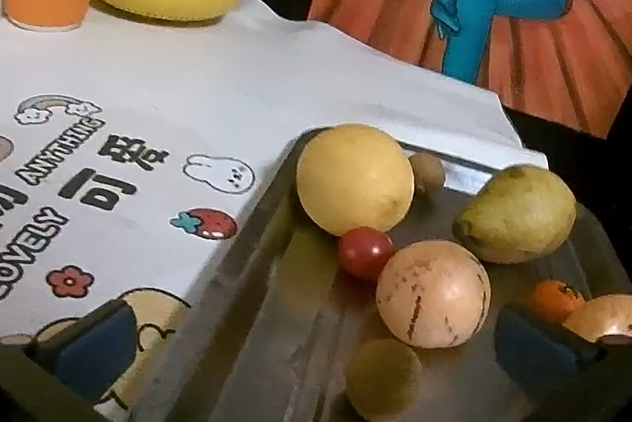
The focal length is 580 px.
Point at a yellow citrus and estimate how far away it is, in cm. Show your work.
Pixel: (354, 188)
Edges: (295, 183), (413, 174)
Span in the image = √((413 − 295)² + (183 − 174)²) = 118 px
Physical span ≈ 5.8 cm
Depth = focal length × physical span ÷ span in the image = 580 × 5.8 ÷ 118 = 28.5 cm
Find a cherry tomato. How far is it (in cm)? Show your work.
Pixel: (366, 252)
Edges: (347, 273), (376, 230)
Span in the image = √((376 − 347)² + (273 − 230)²) = 52 px
Physical span ≈ 2.3 cm
Depth = focal length × physical span ÷ span in the image = 580 × 2.3 ÷ 52 = 25.7 cm
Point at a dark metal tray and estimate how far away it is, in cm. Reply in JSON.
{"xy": [265, 328], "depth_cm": 21.5}
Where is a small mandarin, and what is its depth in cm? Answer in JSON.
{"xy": [556, 297], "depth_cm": 24.1}
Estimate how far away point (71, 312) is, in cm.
19.1
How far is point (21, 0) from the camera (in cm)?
42.3
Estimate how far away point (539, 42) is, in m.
0.921
